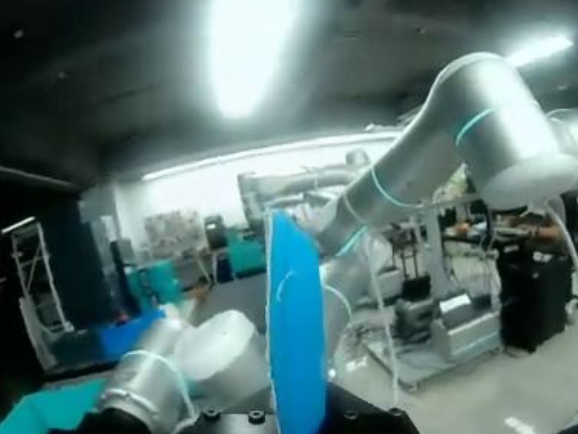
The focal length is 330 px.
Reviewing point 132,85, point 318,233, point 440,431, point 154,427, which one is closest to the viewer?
point 154,427

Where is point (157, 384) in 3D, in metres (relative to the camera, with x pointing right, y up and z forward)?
(-0.145, -0.173, 0.293)

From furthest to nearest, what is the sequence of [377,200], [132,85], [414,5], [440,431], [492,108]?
[132,85]
[414,5]
[440,431]
[377,200]
[492,108]

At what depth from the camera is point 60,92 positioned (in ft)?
9.56

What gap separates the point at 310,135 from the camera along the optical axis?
569.1 cm

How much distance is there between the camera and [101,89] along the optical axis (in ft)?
10.67

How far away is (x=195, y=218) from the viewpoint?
5.84m

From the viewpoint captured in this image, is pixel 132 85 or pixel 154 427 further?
pixel 132 85

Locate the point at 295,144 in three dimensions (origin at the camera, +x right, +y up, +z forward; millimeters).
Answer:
(105, 1322, 5840)

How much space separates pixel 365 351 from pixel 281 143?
14.234ft

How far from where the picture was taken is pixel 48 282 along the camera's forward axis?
10.244 feet

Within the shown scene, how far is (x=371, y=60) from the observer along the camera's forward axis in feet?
12.70

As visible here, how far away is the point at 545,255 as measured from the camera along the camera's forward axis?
1659 millimetres

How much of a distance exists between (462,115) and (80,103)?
171.86 inches

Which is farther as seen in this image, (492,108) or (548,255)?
(548,255)

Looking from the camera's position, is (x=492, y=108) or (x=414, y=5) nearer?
(x=492, y=108)

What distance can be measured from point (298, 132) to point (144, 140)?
2.81 m

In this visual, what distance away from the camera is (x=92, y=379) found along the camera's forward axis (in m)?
1.09

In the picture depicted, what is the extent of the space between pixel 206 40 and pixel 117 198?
396.4 centimetres

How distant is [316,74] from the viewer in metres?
4.15

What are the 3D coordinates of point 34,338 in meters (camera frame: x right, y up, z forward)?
(-3.041, -1.264, 2.748)

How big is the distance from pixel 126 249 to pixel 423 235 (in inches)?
76.03

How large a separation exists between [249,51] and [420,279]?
2.17 metres
